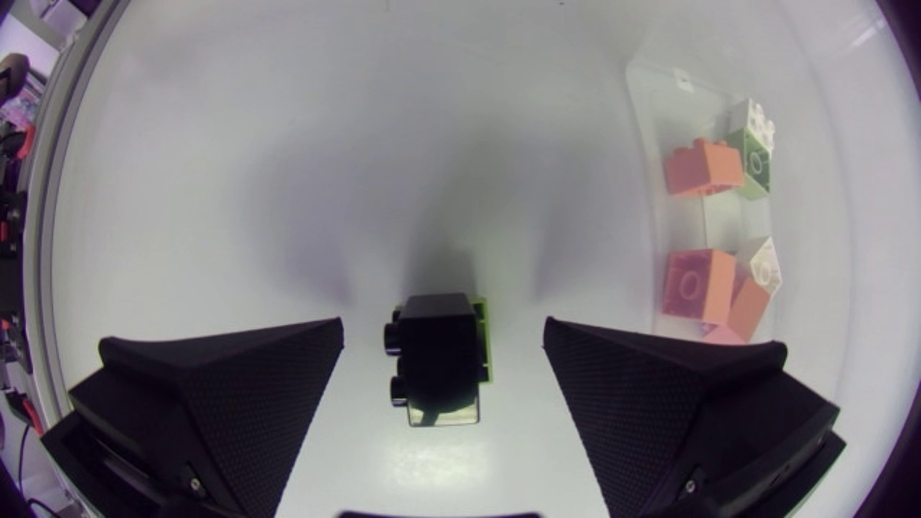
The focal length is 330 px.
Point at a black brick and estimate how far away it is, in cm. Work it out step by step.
Position in the image: (436, 360)
Edges: (398, 362), (486, 356)
Apparent size = √((486 - 398)² + (362 - 356)²) = 88 px
Physical size ≈ 2.2 cm
Depth = focal length · physical size / apparent size = 330 · 2.2 / 88 = 8.3 cm
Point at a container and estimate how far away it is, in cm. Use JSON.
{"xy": [651, 84], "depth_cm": 14.8}
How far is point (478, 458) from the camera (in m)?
0.127
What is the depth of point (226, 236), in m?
0.130
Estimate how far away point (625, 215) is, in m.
0.140
